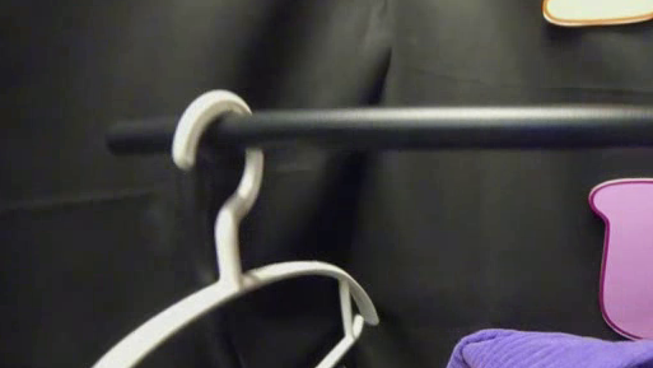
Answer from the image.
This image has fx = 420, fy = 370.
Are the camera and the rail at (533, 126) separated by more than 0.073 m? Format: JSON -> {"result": true}
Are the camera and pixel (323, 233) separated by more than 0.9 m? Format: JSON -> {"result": false}
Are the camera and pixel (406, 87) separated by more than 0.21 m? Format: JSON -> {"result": true}
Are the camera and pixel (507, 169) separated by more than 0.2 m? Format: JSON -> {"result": true}
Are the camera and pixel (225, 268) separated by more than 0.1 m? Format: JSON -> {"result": true}
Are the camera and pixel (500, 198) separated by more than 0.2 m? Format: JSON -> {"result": true}
